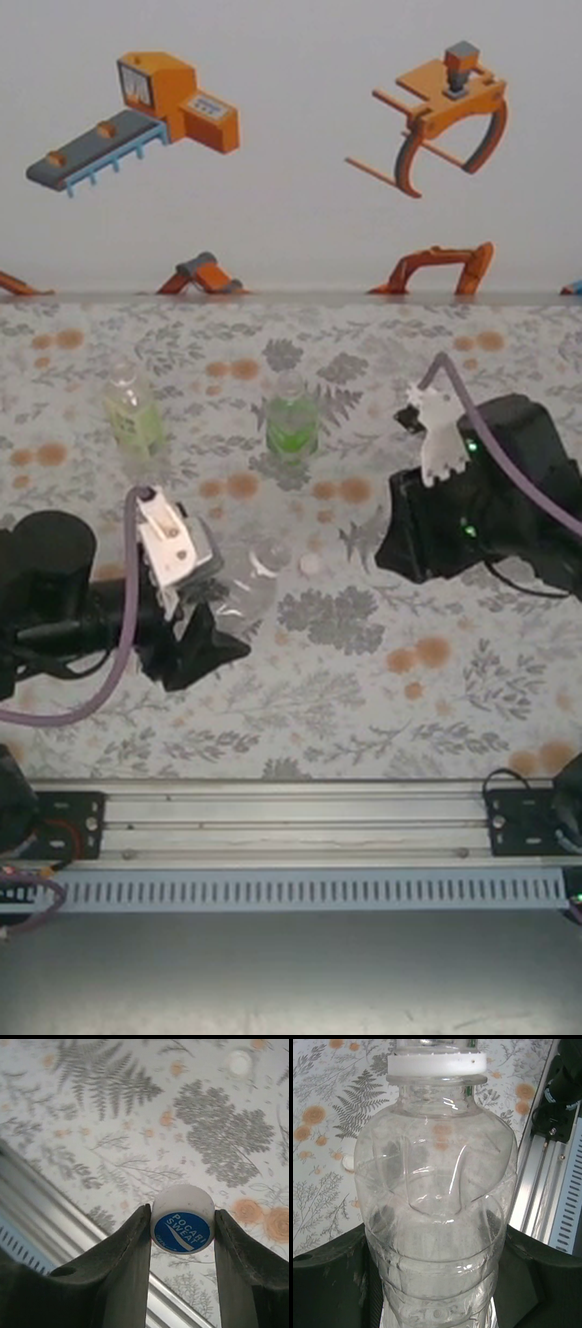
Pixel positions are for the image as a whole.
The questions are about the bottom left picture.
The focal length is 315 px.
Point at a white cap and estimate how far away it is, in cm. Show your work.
Position in the image: (183, 1200)
Endpoints: (182, 1185), (182, 1253)
Size in the image = 1253 - 1185 = 68 px
Real size ≈ 3.0 cm
Depth = focal length * real size / size in the image = 315 * 3.0 / 68 = 13.9 cm
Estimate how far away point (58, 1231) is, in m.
0.431
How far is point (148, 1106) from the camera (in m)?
0.376
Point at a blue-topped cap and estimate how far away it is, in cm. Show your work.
Position in the image: (182, 1231)
Endpoints: (182, 1185), (182, 1254)
Size in the image = 1254 - 1185 = 69 px
Real size ≈ 3.1 cm
Depth = focal length * real size / size in the image = 315 * 3.1 / 69 = 14.2 cm
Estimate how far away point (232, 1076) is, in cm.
34.4
